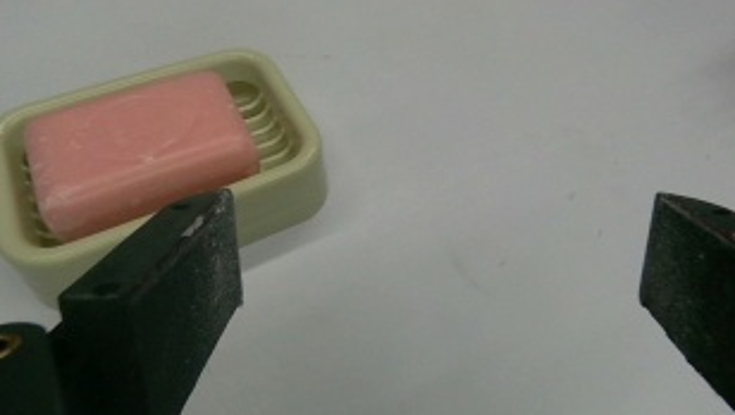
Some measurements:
Q: Tell me which of the spot at pixel (x=721, y=301) and the spot at pixel (x=56, y=256) is more distant from the lens. Format: JSON
A: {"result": "spot at pixel (x=56, y=256)"}
Q: I'd like to know the distance between the spot at pixel (x=56, y=256) and the pink soap bar @ (x=134, y=149). Use metres. Format: JSON
A: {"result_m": 0.045}
Q: From where the camera stands, is the spot at pixel (x=41, y=58) or the cream soap dish @ (x=280, y=182) closer? Format: JSON
A: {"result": "cream soap dish @ (x=280, y=182)"}
Q: Find the depth of the pink soap bar @ (x=134, y=149). Use metres. Format: JSON
A: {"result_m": 0.192}
Q: 0.1 m — is the spot at pixel (x=573, y=48) closer than that to the camera? Format: JSON
A: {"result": false}
Q: Find the distance between the spot at pixel (x=404, y=89) and the camera. Use metres. Format: JSON
A: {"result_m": 0.282}
